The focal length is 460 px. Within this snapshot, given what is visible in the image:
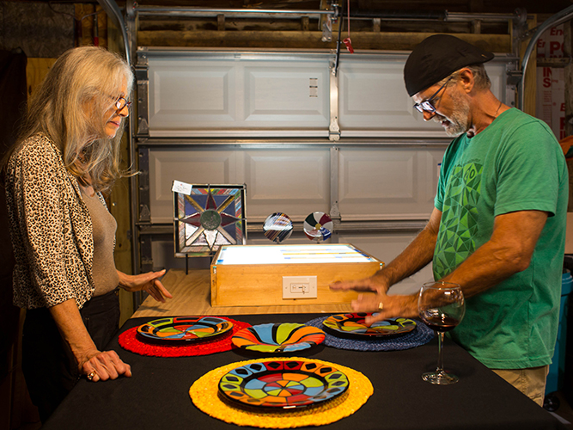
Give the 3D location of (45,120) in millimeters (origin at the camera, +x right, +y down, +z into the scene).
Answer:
(-681, -266, 1309)

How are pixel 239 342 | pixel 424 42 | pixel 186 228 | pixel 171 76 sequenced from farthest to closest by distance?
pixel 171 76 > pixel 186 228 > pixel 424 42 > pixel 239 342

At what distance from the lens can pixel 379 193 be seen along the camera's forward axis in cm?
345

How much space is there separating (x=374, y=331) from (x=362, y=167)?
2.28 meters

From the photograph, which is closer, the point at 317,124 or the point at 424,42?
the point at 424,42

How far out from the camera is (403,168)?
3.46 m

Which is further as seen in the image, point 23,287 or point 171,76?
point 171,76

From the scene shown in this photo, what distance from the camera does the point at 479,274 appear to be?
1226 millimetres

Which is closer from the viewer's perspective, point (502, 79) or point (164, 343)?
point (164, 343)

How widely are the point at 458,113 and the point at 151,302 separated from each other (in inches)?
51.8

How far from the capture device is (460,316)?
103cm

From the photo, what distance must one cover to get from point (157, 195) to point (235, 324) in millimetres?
2161

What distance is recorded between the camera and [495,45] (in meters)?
3.55

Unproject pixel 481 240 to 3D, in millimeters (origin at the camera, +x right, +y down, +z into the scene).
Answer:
(567, 74, 1342)

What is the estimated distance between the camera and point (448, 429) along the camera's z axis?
813mm

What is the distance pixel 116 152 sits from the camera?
1733 millimetres

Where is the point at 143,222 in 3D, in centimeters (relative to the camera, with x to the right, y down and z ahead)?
(-103, 5, 333)

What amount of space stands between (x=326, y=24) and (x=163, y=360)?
2784mm

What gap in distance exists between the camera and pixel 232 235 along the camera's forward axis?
2.38 meters

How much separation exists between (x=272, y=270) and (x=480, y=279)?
748 millimetres

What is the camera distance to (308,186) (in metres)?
3.41

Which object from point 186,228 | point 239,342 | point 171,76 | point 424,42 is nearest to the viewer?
point 239,342

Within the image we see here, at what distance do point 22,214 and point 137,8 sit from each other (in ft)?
8.08
